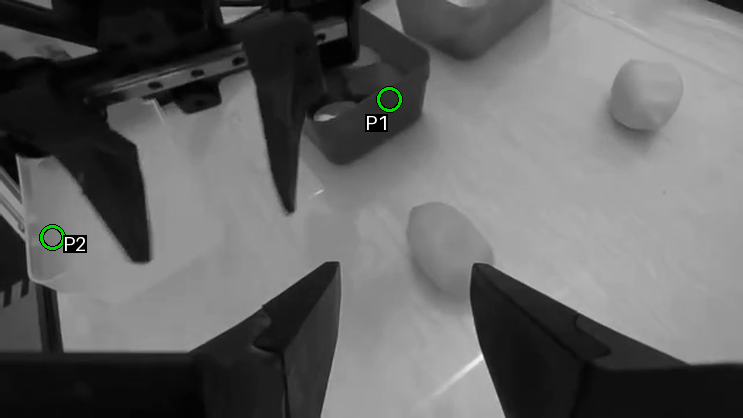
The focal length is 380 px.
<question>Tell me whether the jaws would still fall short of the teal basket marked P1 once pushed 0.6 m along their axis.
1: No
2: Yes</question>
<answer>1</answer>
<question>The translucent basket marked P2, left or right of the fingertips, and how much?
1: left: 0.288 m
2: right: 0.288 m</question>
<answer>1</answer>
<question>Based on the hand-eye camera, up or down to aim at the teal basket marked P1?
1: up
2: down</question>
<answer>1</answer>
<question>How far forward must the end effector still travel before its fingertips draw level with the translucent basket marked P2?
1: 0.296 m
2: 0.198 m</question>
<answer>2</answer>
